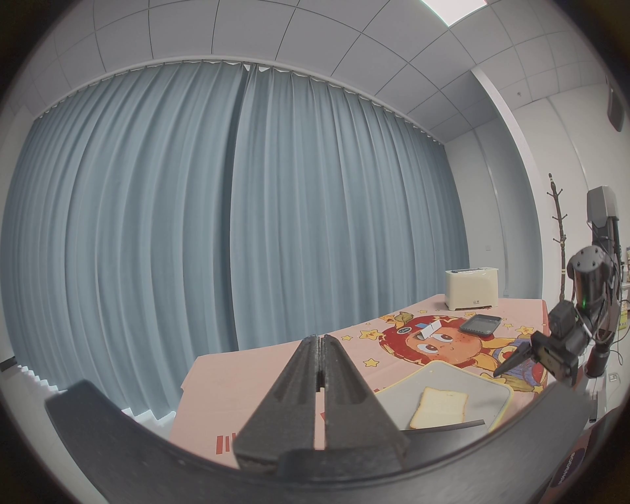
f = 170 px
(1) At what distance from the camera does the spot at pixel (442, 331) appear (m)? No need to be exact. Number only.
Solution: 0.4
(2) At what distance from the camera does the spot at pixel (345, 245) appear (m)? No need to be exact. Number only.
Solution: 1.3
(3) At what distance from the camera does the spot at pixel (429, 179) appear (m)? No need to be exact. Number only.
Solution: 1.9
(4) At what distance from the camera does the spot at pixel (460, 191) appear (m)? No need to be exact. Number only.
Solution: 2.2
